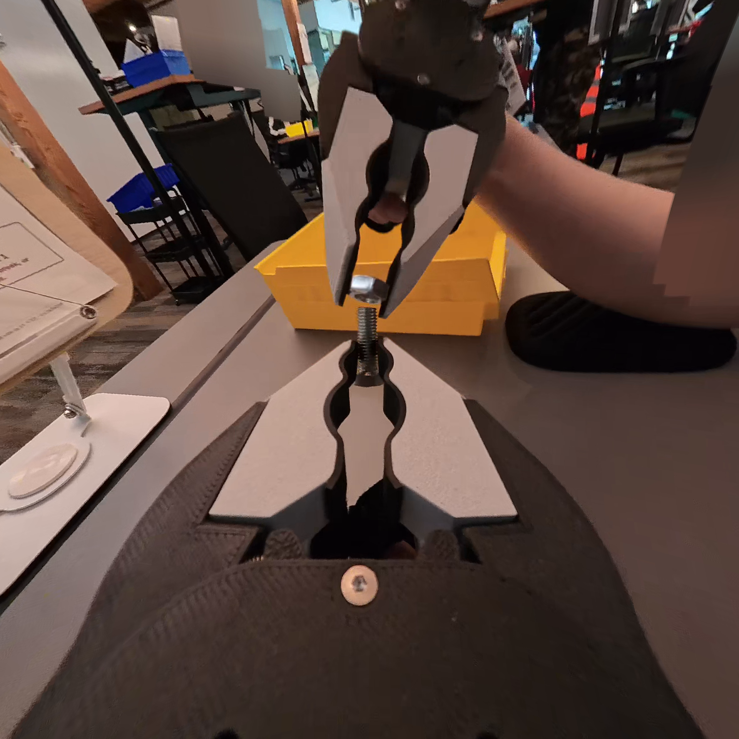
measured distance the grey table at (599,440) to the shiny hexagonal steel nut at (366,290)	23 cm
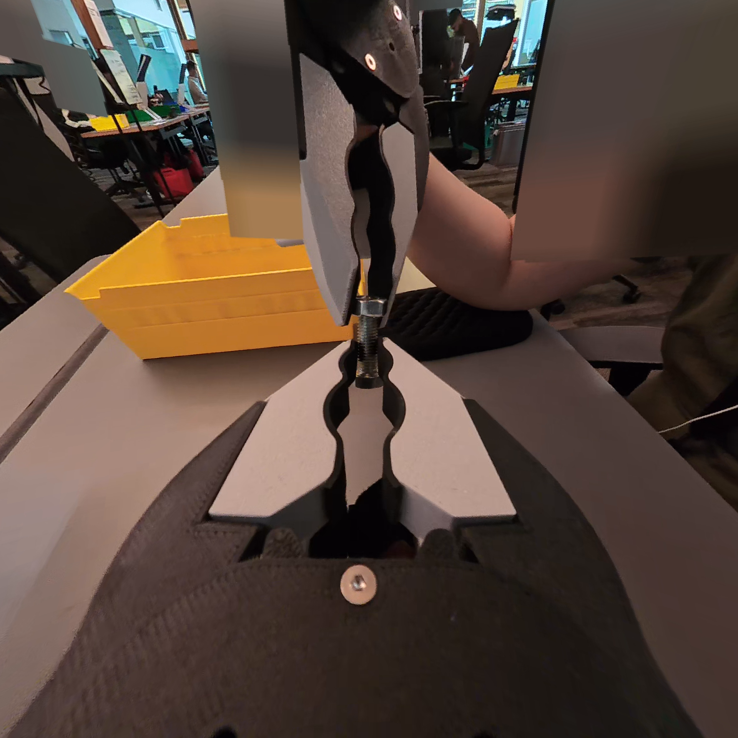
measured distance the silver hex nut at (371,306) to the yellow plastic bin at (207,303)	26 cm
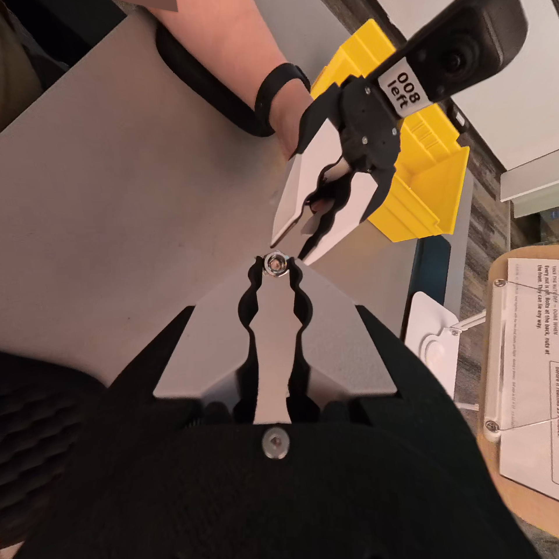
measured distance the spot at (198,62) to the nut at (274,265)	32 cm
